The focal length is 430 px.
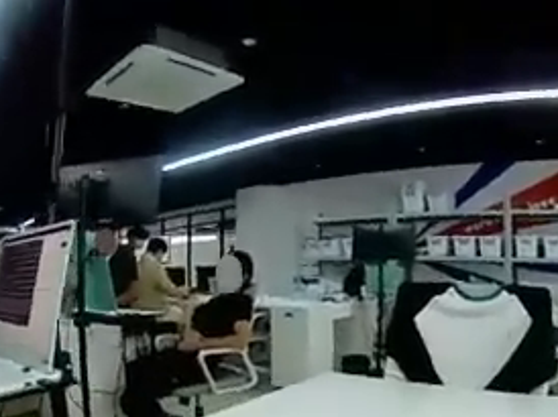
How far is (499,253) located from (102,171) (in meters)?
4.211

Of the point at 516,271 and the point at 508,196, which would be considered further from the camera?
the point at 508,196

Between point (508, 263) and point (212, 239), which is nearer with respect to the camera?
point (508, 263)

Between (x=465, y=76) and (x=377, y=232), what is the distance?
5.510ft

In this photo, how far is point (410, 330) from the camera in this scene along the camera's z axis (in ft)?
3.598

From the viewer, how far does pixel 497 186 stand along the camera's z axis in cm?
477.1

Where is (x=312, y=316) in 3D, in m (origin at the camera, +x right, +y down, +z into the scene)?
(0.271, 0.867, 3.378)

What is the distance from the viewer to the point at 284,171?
593.0 centimetres

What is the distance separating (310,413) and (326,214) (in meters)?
5.058

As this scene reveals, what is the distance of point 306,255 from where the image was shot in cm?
563.1

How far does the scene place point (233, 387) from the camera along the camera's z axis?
200.6 centimetres

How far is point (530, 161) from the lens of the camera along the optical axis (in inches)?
179.18

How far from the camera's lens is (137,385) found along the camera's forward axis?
193.7cm

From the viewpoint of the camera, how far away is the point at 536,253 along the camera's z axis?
4147 mm

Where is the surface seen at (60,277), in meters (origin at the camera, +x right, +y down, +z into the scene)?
(-0.343, 0.091, 0.606)

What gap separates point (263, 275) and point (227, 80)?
2959mm
